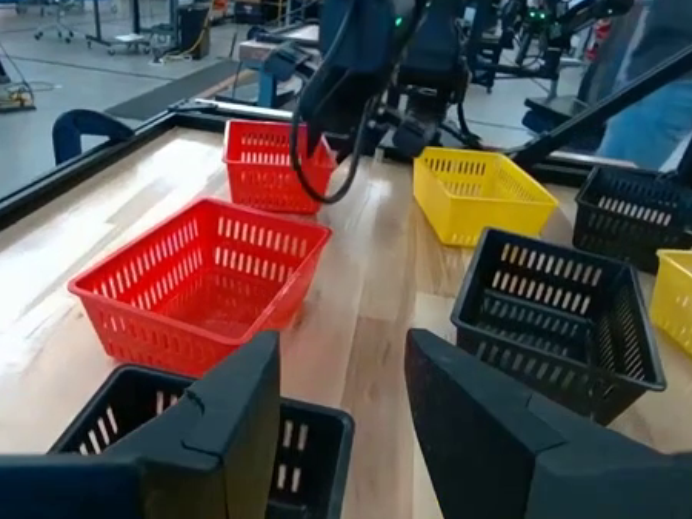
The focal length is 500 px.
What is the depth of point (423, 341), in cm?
9.9
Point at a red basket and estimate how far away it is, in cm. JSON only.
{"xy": [203, 284], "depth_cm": 39.9}
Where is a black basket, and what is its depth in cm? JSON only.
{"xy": [620, 214], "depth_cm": 49.3}
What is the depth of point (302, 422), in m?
0.224
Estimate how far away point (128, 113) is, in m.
3.297
